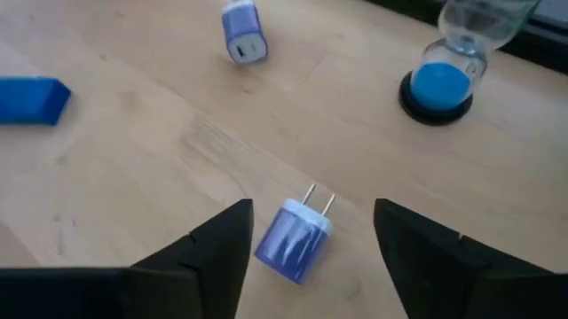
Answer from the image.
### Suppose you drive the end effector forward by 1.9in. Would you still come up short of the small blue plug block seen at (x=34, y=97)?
Yes.

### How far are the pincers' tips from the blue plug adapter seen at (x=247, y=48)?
15.0cm.

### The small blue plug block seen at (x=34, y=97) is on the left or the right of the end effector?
Left.

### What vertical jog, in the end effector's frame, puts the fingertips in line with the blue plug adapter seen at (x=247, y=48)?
Up by 5.9cm.

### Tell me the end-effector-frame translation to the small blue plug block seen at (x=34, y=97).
Left by 20.1cm; up by 2.5cm; forward by 12.2cm.

